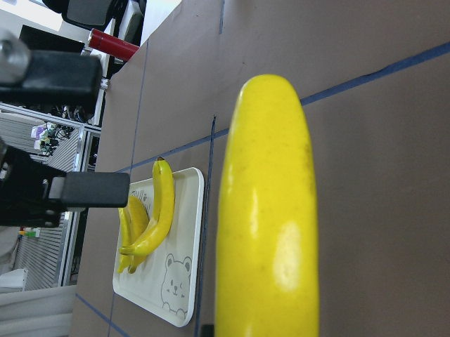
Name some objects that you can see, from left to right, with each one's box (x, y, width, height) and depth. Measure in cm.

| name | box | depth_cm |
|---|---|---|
| red cylinder | [88, 29, 51, 32] | 110.6 |
| white tray | [112, 168, 92, 159] | 61.3 |
| yellow banana | [117, 208, 15, 66] | 74.6 |
| yellow banana | [120, 157, 54, 99] | 61.6 |
| yellow banana | [127, 195, 22, 79] | 71.4 |
| yellow banana | [214, 75, 105, 262] | 12.0 |

